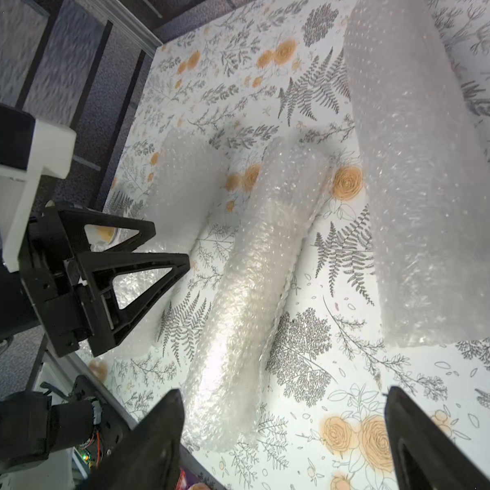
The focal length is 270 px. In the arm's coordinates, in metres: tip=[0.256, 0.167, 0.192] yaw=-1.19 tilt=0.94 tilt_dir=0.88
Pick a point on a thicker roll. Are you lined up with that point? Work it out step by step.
Thicker roll: at (429, 191)
Going straight down, the gripper lands at: (397, 370)
Offset right in the image ≈ 0.050 m
Offset up in the image ≈ 0.107 m
Image right, in the arm's axes = (cos(yaw), sin(yaw)) = (cos(-1.19), sin(-1.19)) = (0.372, -0.928)
Image up, in the arm's axes = (-sin(yaw), cos(yaw)) = (0.928, 0.372)
Move = offset right * image right + offset up * image up = 0.050 * (0.372, -0.928) + 0.107 * (0.928, 0.372) = (0.118, -0.007) m
Goal = tip + move = (0.256, 0.167) + (0.118, -0.007) = (0.374, 0.160) m
Distance to move = sqrt(0.118^2 + (-0.007)^2) = 0.118 m
Lined up (within 0.02 m)? 0.118 >= 0.02, so no
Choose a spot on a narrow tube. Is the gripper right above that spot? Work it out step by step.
Narrow tube: at (259, 263)
Going straight down, the gripper lands at: (397, 370)
Offset right in the image ≈ -0.112 m
Offset up in the image ≈ 0.093 m
Image right, in the arm's axes = (cos(yaw), sin(yaw)) = (cos(-1.19), sin(-1.19)) = (0.372, -0.928)
Image up, in the arm's axes = (-sin(yaw), cos(yaw)) = (0.928, 0.372)
Move = offset right * image right + offset up * image up = -0.112 * (0.372, -0.928) + 0.093 * (0.928, 0.372) = (0.045, 0.139) m
Goal = tip + move = (0.256, 0.167) + (0.045, 0.139) = (0.301, 0.306) m
Distance to move = sqrt(0.045^2 + 0.139^2) = 0.146 m
Lined up (within 0.02 m)? 0.146 >= 0.02, so no
